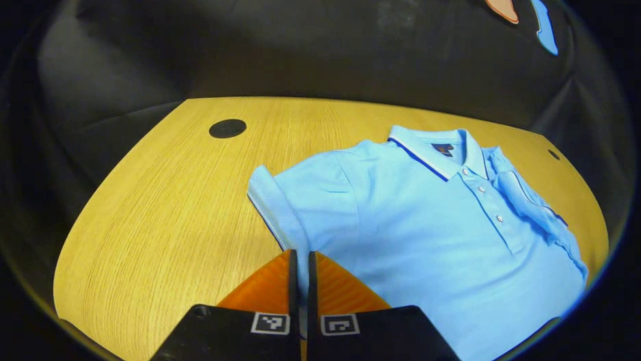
- Next, the distance between the shirt at <416, 238> and the sleeve at <279, 204>.
- approx. 12.4 centimeters
- From where this photo was taken, how far away is the shirt at <416, 238>?
- approx. 17.6 centimeters
- Judging by depth only, is pixel <167, 273> nearer to the viewer than pixel <161, 126>? Return a boolean.
- true
